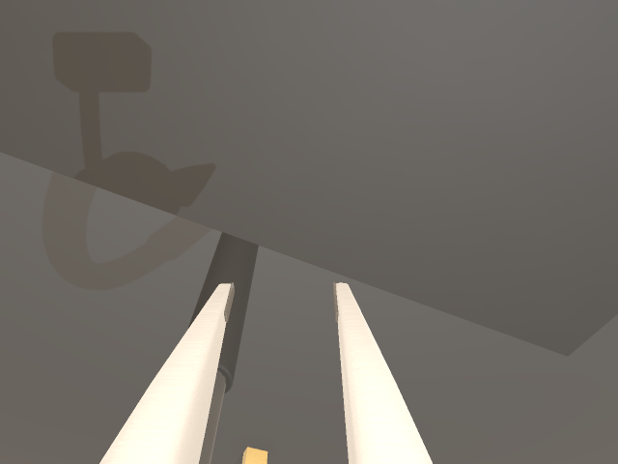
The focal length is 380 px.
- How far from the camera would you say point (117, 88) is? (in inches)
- approximately 14.6 inches
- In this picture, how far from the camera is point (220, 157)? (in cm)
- approximately 40.7 centimeters
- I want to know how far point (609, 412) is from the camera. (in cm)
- approximately 188.5 centimeters
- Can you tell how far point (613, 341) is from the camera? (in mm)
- approximately 1623 millimeters
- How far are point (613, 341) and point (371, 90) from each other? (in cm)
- approximately 185.1 centimeters
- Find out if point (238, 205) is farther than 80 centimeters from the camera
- no
